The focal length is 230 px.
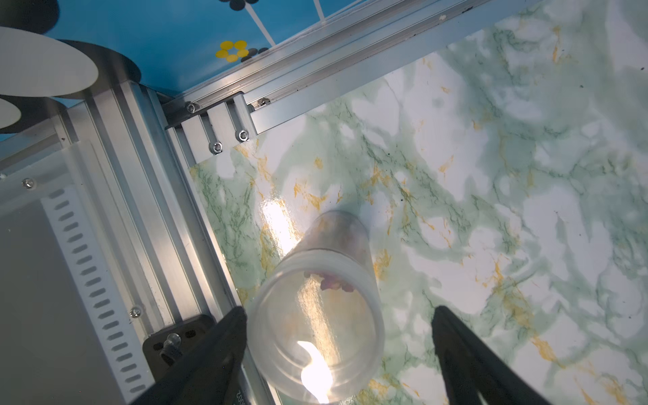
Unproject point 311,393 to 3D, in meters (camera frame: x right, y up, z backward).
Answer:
(-0.010, -0.077, -0.092)

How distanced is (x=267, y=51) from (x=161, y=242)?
0.659ft

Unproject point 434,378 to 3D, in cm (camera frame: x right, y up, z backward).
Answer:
(9.4, -16.6, -21.4)

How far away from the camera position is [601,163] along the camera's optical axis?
0.628ft

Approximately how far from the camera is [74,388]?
230 millimetres

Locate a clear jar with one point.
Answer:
(316, 326)

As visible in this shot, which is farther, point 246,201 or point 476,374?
point 246,201

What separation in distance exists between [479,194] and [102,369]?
36.3 cm

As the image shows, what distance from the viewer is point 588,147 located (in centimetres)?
19.2

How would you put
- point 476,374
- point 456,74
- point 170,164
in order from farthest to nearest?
point 170,164
point 456,74
point 476,374

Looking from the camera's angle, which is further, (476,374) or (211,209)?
(211,209)

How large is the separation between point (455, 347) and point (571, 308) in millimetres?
215

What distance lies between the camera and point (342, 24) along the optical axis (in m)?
0.212

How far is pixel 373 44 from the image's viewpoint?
210 mm

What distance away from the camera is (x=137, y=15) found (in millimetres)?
152

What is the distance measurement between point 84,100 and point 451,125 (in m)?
0.336

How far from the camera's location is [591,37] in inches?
7.30

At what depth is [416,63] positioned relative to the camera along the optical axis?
20.3 cm

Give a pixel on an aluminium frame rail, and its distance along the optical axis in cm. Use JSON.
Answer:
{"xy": [196, 211], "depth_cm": 22.2}
